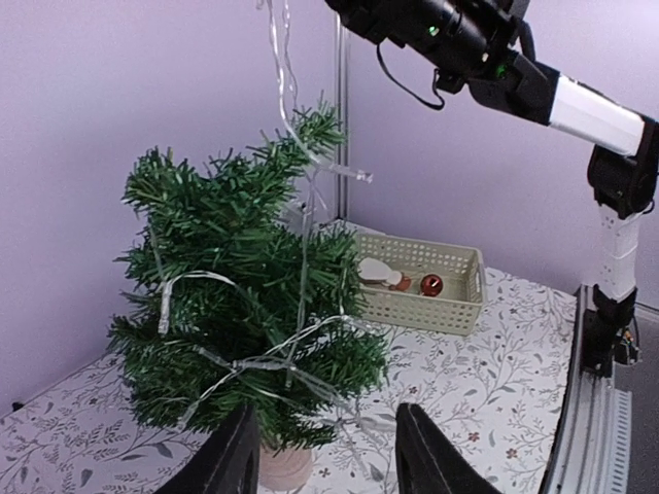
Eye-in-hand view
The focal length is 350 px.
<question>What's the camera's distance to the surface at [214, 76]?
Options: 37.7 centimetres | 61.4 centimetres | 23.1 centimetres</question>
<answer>61.4 centimetres</answer>
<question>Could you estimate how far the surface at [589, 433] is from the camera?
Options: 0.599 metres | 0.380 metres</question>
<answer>0.380 metres</answer>
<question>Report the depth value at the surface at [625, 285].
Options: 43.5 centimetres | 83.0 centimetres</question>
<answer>43.5 centimetres</answer>
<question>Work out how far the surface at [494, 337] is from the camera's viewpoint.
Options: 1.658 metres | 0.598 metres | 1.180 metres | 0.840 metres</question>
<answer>0.598 metres</answer>
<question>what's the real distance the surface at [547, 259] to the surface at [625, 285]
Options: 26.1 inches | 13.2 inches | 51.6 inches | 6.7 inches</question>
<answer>13.2 inches</answer>
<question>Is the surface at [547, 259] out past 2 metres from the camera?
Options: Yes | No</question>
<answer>No</answer>
